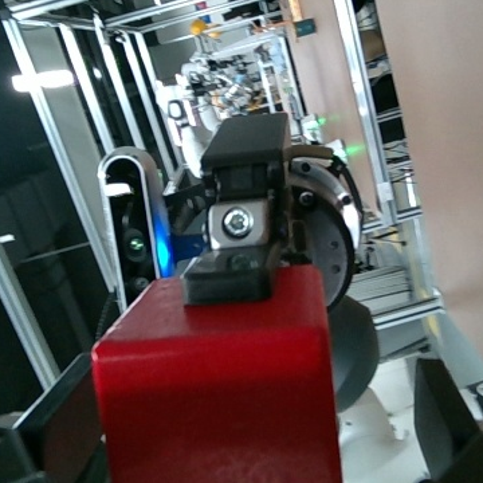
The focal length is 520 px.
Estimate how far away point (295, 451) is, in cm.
11.9
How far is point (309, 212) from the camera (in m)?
0.272
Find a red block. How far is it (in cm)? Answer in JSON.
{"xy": [218, 397], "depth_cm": 11.7}
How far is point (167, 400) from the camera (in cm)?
11.7
